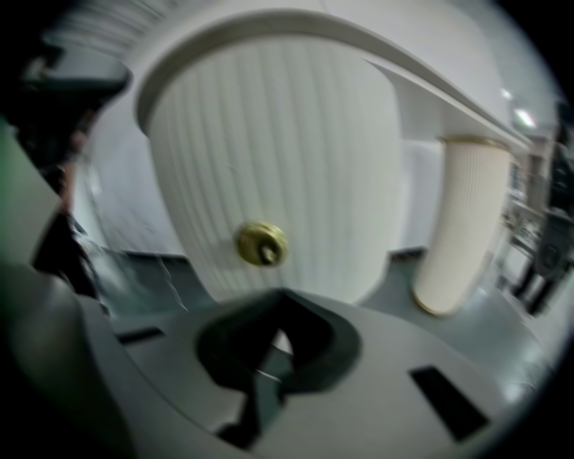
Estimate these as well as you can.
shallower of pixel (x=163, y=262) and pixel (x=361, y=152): pixel (x=361, y=152)
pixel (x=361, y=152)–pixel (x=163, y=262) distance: 159.6 centimeters
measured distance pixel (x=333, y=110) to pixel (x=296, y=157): 3.7 centimeters
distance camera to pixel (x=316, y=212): 8.9 centimeters
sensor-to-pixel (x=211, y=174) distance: 7.6 centimeters
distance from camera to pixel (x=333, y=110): 6.3 centimeters
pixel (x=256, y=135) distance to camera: 6.8 centimeters
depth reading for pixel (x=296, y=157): 7.4 centimeters
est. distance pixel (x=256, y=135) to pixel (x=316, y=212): 6.0 centimeters
